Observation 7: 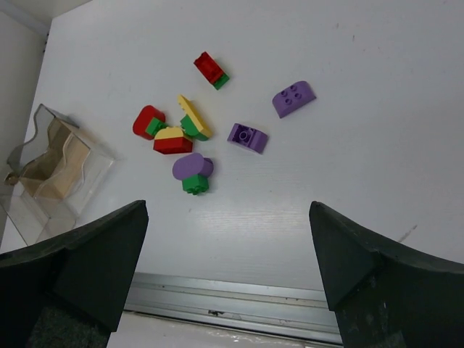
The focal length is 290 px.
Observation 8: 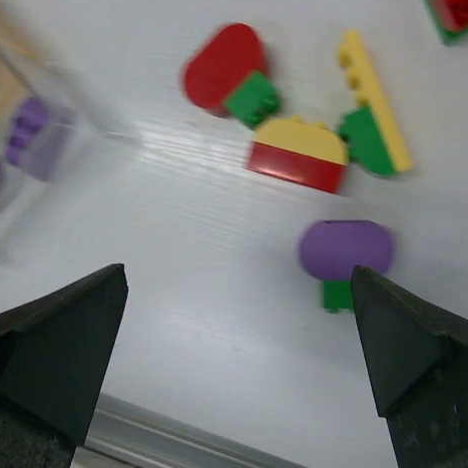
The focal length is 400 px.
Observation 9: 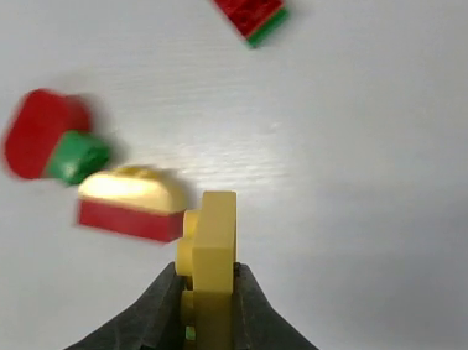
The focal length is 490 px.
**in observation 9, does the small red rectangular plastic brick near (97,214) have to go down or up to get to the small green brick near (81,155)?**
up

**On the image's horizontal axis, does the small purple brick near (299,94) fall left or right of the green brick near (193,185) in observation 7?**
right

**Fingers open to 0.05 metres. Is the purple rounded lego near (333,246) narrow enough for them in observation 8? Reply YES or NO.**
YES

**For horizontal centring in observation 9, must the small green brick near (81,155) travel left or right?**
right

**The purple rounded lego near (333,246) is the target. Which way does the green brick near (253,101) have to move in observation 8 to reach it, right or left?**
right

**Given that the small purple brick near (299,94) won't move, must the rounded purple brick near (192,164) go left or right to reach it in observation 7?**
right

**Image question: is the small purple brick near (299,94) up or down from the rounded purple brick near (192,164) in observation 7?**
up

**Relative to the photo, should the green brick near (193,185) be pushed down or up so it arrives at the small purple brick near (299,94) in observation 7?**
up

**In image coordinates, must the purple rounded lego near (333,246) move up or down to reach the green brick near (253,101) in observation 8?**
up

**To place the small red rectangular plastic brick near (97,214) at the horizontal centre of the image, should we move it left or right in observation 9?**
right

